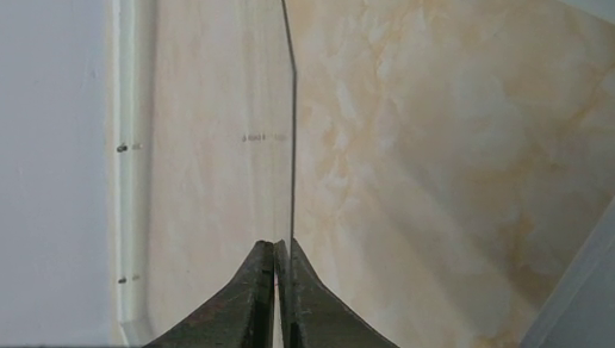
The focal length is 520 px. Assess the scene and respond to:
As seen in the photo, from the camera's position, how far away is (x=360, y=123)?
0.568 feet

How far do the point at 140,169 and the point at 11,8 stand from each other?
0.21 meters

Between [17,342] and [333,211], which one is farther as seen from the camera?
[17,342]

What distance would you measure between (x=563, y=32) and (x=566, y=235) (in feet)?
0.14

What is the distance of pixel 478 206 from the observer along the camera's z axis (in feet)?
0.45

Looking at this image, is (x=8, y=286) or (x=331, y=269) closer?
(x=331, y=269)

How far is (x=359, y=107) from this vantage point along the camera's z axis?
0.564 feet

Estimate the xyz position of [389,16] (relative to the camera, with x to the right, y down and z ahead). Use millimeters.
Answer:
(24, -47, 154)

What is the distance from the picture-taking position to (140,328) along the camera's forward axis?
0.48 metres

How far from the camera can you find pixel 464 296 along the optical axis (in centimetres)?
14.4

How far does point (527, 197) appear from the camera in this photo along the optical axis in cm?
12.3

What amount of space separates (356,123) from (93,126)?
0.47 meters

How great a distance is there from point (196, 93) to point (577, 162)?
230 mm

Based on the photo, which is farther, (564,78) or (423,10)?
(423,10)

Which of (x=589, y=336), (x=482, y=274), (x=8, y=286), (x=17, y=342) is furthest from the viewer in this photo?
(x=17, y=342)

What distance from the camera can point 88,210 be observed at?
630 mm

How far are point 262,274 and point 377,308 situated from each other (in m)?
0.08

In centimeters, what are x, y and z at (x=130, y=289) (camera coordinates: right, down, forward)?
(-16.1, 10.5, 46.2)

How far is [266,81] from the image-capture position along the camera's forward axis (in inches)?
8.78

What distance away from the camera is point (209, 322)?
86 millimetres

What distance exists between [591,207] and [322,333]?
6.6cm

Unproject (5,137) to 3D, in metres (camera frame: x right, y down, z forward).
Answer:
(-0.316, -0.038, 0.526)

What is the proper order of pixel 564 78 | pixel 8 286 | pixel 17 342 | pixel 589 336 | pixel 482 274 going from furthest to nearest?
pixel 17 342, pixel 8 286, pixel 482 274, pixel 564 78, pixel 589 336
